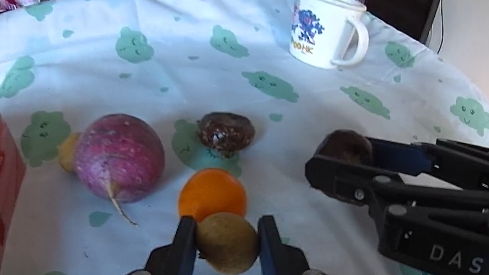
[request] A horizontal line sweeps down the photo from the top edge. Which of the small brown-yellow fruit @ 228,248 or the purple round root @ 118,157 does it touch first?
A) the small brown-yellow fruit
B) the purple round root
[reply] B
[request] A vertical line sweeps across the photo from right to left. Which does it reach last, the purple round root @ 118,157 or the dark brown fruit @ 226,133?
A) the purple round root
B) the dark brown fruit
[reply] A
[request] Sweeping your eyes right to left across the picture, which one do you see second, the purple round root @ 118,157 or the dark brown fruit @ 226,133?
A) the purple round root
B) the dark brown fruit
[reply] A
